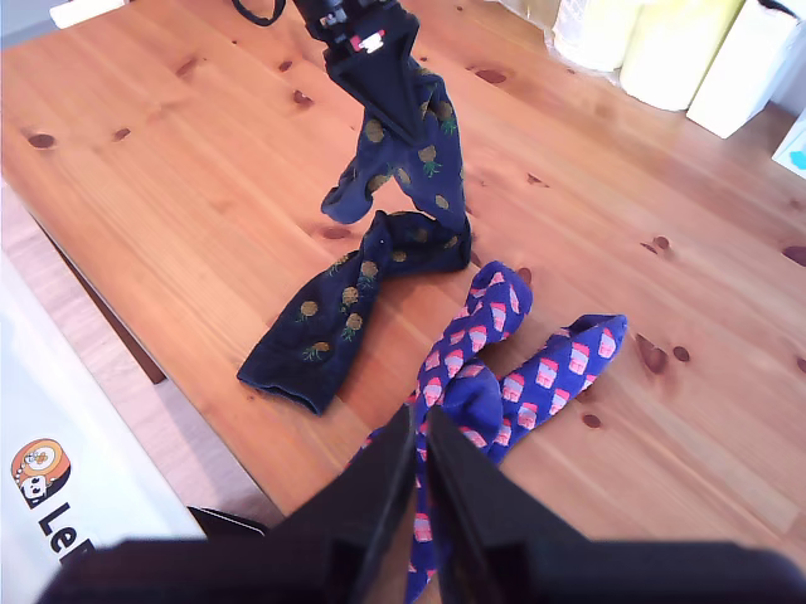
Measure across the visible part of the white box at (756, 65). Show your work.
Actual size ≈ 7.2 cm
Endpoints: (722, 48), (779, 77)
Apparent size = √((779 − 722)² + (77 − 48)²) = 64 px
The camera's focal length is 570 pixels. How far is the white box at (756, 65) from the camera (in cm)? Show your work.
Distance = focal length × actual size ÷ apparent size = 570 × 7.2 ÷ 64 = 64.1 cm
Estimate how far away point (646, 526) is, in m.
0.411
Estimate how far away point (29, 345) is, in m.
0.465
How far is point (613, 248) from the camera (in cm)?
56.4
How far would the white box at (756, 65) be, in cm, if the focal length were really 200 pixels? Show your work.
Distance = focal length × actual size ÷ apparent size = 200 × 7.2 ÷ 64 = 22.5 cm
